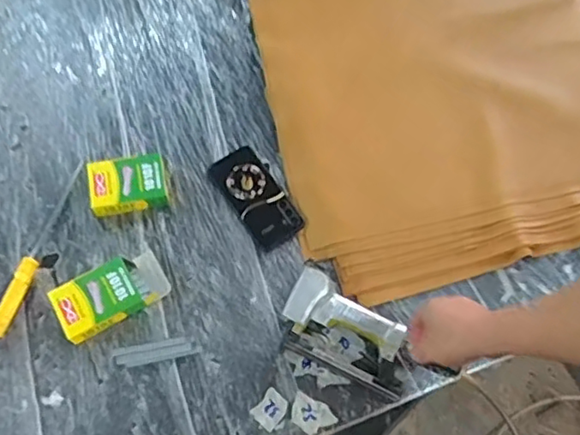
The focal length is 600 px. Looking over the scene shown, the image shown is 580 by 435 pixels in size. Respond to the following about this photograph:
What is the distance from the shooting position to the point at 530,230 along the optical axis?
917mm

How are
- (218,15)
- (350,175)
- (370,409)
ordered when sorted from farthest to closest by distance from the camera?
(218,15) → (350,175) → (370,409)

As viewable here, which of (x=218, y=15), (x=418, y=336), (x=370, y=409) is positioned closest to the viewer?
(x=418, y=336)

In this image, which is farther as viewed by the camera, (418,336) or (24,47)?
(24,47)

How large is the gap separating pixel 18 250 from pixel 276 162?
1.324 ft

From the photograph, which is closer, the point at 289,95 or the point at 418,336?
the point at 418,336

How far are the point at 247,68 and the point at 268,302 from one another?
0.403m

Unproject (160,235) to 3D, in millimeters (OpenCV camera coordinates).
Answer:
(-193, 28, 896)

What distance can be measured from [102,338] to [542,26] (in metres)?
0.916

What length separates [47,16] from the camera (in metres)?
1.026

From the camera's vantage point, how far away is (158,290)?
85.9 centimetres

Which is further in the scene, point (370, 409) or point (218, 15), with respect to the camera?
point (218, 15)

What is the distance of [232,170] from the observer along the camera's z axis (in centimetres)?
93.1

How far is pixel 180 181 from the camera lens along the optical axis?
932 mm

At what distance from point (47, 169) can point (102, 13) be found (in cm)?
30.7

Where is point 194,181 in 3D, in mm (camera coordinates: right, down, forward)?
(-148, -55, 932)

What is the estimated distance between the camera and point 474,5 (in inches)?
43.80

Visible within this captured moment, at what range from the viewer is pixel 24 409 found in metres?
0.791

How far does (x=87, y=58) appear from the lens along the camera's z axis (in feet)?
3.275

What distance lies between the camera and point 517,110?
3.295 ft

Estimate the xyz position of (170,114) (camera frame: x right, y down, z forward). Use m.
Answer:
(-0.193, -0.167, 0.972)

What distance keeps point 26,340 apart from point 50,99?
1.268 ft

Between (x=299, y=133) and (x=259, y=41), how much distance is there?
0.188 meters
